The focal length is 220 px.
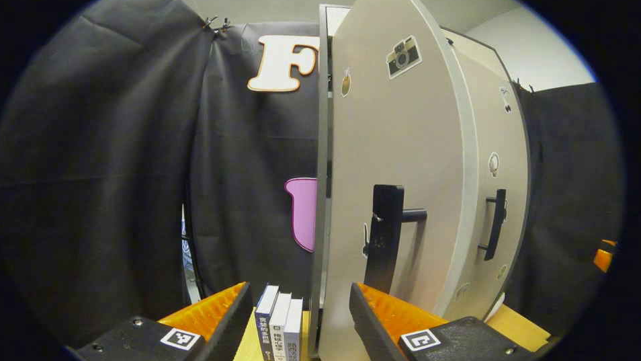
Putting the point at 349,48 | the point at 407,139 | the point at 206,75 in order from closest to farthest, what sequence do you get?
the point at 407,139
the point at 349,48
the point at 206,75

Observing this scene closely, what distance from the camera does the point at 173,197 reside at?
1.728ft

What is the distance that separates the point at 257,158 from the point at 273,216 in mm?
229

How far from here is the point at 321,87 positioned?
0.348 metres

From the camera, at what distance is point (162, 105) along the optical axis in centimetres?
44.5

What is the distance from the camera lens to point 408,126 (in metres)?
0.165

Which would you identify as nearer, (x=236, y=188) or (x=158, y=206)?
(x=158, y=206)

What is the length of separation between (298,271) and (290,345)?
1.196 ft

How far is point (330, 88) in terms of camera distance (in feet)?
1.150

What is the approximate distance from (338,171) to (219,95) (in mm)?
621

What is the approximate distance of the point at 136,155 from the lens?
37.0 cm

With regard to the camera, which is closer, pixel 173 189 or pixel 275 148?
pixel 173 189

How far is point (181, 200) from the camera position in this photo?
572mm

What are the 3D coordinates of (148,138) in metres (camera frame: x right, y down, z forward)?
(-0.436, -0.132, 0.412)

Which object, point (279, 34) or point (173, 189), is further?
point (279, 34)

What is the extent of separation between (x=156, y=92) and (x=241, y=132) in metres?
0.331

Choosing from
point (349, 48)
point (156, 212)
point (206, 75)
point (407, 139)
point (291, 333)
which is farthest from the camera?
point (206, 75)

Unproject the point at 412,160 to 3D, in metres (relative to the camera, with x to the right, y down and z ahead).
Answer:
(0.074, -0.019, 0.160)

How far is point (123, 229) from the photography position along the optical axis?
320 mm

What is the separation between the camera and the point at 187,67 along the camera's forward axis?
1.713ft

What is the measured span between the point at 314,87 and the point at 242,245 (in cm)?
68.2

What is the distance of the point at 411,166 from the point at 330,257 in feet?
0.743

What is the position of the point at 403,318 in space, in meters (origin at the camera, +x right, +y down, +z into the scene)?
(0.046, 0.081, 0.085)
